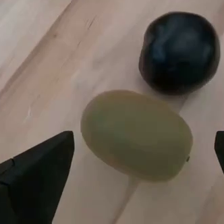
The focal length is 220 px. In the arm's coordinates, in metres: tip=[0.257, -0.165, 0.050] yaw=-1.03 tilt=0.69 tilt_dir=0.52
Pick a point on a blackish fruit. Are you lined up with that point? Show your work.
Blackish fruit: at (179, 52)
Spot straight below the gripper: (144, 146)
Error right in the image ≈ 0.023 m
Error up in the image ≈ 0.057 m
Image right, in the arm's axes = (cos(yaw), sin(yaw)) = (cos(-1.03), sin(-1.03)) = (0.515, -0.857)
Image up, in the arm's axes = (-sin(yaw), cos(yaw)) = (0.857, 0.515)
Move = error right * image right + error up * image up = 0.023 * (0.515, -0.857) + 0.057 * (0.857, 0.515) = (0.061, 0.010) m
Goal = tip + move = (0.257, -0.165) + (0.061, 0.010) = (0.318, -0.155) m
Distance to move = sqrt(0.061^2 + 0.010^2) = 0.062 m
Lined up (within 0.02 m)? 0.062 >= 0.02, so no
